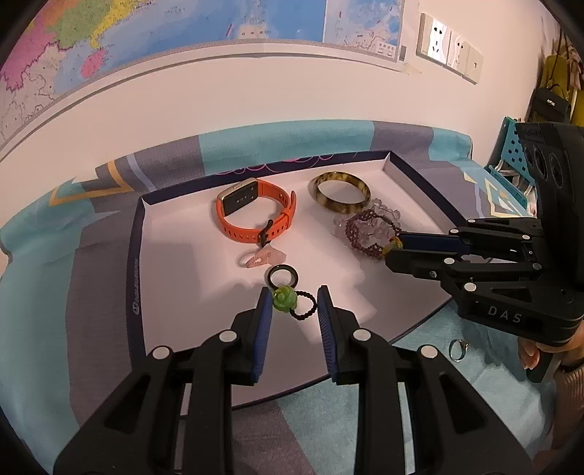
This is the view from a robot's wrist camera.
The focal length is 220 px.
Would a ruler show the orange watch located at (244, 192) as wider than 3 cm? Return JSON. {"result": true}
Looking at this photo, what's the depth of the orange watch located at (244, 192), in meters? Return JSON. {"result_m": 0.20}
